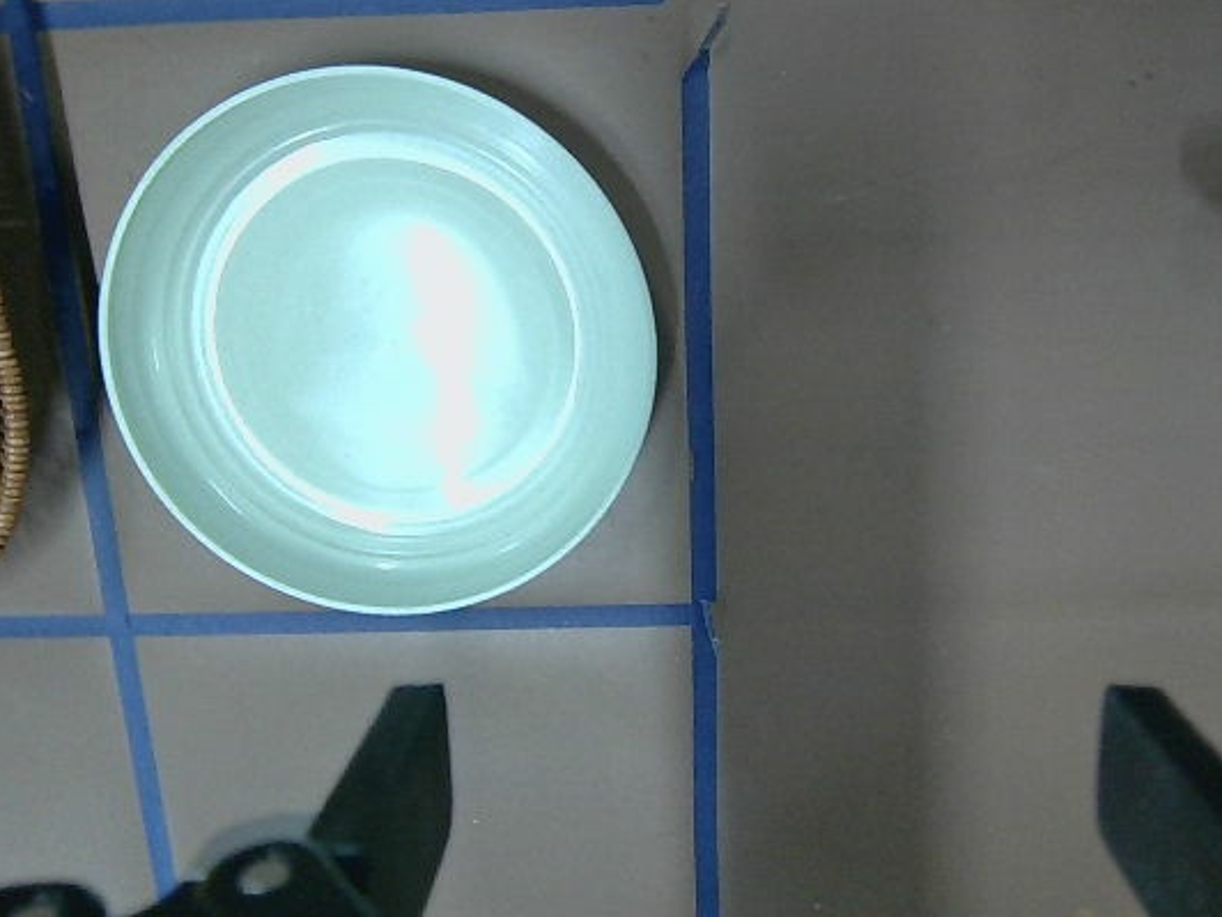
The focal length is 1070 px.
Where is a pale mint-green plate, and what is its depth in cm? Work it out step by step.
Position in the image: (377, 343)
Edge pixels: (102, 340), (653, 340)
Size in pixels = 653 - 102 = 551 px
Physical size ≈ 19.1 cm
Distance = focal length × physical size / size in pixels = 1070 × 19.1 / 551 = 37.1 cm
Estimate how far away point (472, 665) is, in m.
0.437
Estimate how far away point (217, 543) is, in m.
0.396
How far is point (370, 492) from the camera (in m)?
0.406
